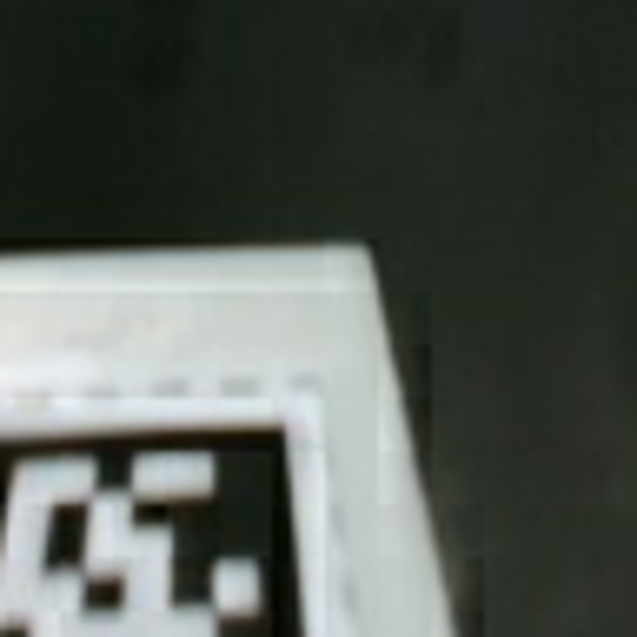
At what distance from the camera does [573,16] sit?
0.439ft

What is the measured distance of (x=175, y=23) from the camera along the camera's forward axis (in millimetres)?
129

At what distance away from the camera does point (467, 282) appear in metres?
0.140

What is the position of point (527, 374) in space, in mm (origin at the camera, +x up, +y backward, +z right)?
(-4, -144, 28)

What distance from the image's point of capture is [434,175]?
13.7 centimetres

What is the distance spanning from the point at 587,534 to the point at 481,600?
0.015m

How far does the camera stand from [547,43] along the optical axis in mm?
134

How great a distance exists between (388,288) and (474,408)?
16 mm

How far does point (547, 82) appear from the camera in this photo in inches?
5.34

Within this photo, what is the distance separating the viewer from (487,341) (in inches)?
5.62

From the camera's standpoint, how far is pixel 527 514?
149 mm

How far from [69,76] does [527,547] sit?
0.237ft

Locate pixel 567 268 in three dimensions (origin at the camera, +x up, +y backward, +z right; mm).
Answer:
(4, -141, 33)

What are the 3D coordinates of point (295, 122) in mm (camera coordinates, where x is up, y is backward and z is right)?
(14, -133, -3)

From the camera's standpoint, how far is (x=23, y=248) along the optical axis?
0.438 feet

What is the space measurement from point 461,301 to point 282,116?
2.8 cm
